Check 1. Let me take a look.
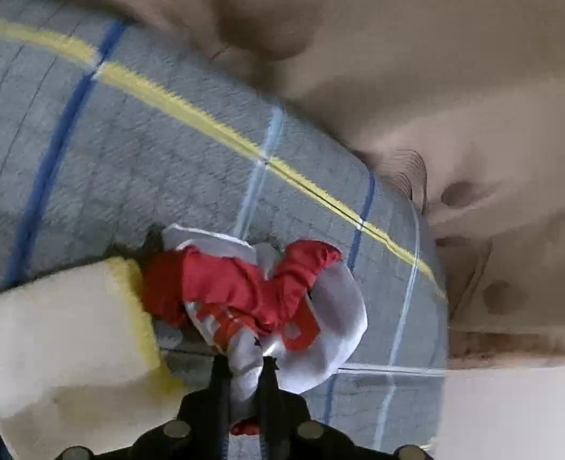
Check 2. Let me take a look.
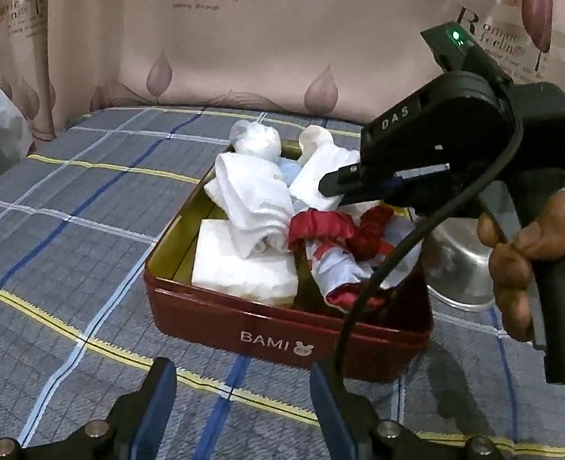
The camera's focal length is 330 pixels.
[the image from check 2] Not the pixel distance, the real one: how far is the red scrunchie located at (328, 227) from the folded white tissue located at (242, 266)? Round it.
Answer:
About 6 centimeters
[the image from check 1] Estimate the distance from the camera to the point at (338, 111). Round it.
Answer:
About 20 centimeters
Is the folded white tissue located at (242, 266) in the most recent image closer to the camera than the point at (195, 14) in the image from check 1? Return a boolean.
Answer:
False
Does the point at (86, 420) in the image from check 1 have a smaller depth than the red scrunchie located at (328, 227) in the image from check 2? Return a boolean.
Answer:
True
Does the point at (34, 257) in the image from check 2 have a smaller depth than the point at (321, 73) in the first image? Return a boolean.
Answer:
False
